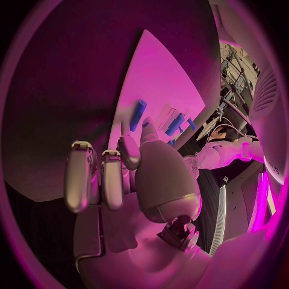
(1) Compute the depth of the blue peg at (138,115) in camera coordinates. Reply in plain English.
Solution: From the lens, the blue peg at (138,115) is about 12.8 cm away.
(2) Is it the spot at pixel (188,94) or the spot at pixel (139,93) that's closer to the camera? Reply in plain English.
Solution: In this photo, of the spot at pixel (188,94) and the spot at pixel (139,93), the one closer to the camera is the spot at pixel (139,93).
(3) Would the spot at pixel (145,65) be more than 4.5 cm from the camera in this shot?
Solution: Yes
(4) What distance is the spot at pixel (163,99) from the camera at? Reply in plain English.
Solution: Measured from the camera, the spot at pixel (163,99) is 15.2 cm away.
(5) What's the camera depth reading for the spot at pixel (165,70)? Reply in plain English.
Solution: The camera is separated from the spot at pixel (165,70) by 10.4 cm.
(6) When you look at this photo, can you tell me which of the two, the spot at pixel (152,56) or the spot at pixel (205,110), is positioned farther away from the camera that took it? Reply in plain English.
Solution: In terms of distance to the camera, between the spot at pixel (152,56) and the spot at pixel (205,110) the larger belongs to the spot at pixel (205,110).
